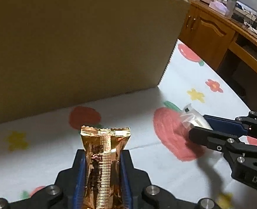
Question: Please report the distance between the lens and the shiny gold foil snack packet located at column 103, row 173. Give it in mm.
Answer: 110 mm.

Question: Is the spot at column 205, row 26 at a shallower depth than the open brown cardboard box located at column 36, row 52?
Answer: Nope.

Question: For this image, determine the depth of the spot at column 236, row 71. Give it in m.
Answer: 1.38 m.

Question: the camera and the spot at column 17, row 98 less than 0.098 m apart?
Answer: Nope.

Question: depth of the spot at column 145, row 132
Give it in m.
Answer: 0.19 m.

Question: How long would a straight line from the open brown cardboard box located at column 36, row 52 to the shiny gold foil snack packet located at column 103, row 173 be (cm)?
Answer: 10 cm.

